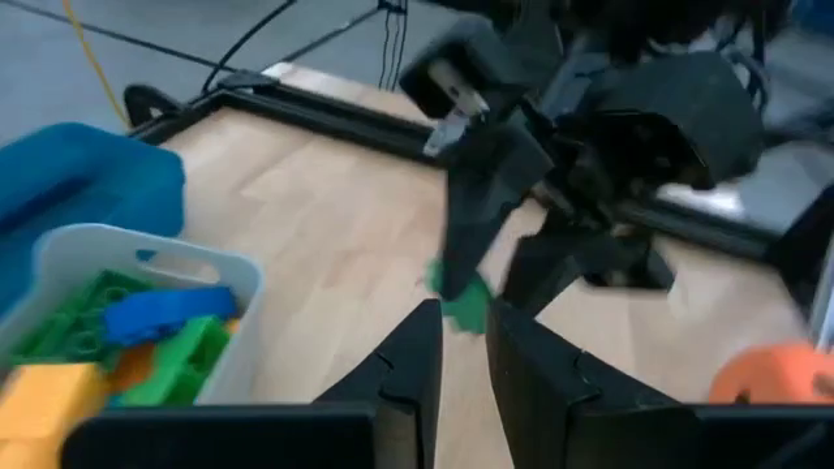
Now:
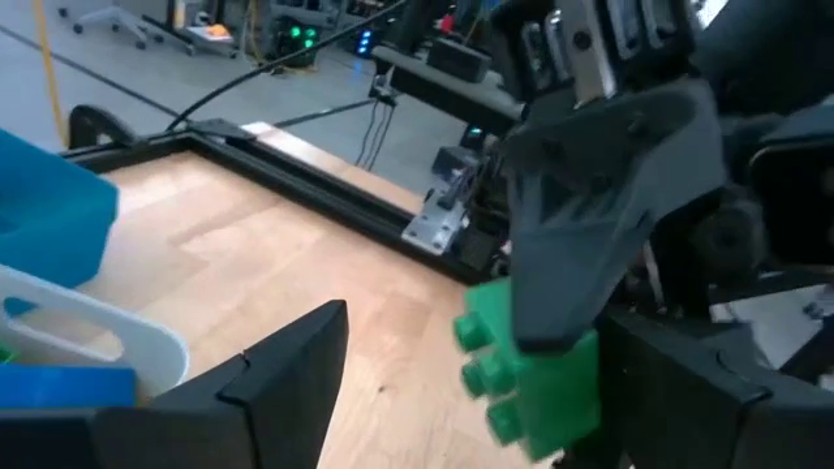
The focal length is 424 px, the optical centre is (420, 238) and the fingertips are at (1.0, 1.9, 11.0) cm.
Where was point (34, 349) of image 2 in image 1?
[163, 281]
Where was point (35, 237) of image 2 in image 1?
[135, 205]
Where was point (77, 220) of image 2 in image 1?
[158, 187]
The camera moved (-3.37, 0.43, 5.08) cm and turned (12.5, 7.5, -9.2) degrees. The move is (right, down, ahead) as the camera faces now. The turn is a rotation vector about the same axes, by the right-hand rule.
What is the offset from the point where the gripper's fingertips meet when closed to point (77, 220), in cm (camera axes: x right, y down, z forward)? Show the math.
Same point in image 1: (158, 187)
Lens distortion: small, but there's too little parallax to triangulate reliably
Depth by eye ≈ 25.8 cm
Right of the camera ≈ -21.2 cm
Down from the camera ≈ -1.1 cm
From the fingertips = (right, down, depth) − fingertips = (-21.2, -1.1, 25.8) − (1.0, 1.9, 11.0) = (-22.2, -3.0, 14.8) cm
Is that point where the fingertips would close? no
